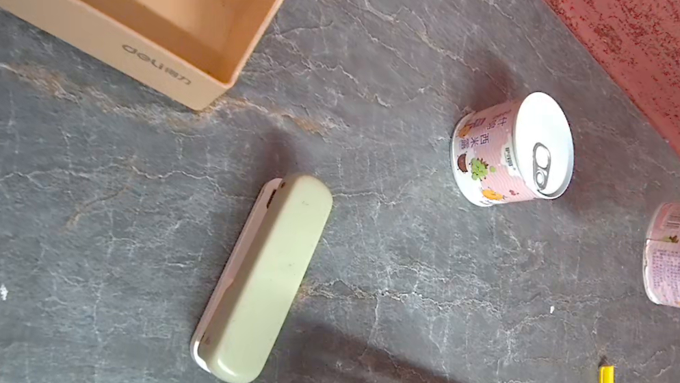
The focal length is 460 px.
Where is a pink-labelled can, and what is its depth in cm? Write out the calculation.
Pixel: (510, 149)
Endpoints: (450, 156), (571, 142)
Span in pixels = √((571 − 450)² + (156 − 142)²) = 122 px
Physical span ≈ 9.4 cm
Distance from the camera = focal length × physical span / span in pixels = 460 × 9.4 / 122 = 35.4 cm
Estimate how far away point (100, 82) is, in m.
0.23
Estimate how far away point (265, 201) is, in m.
0.26
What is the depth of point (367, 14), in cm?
33.4
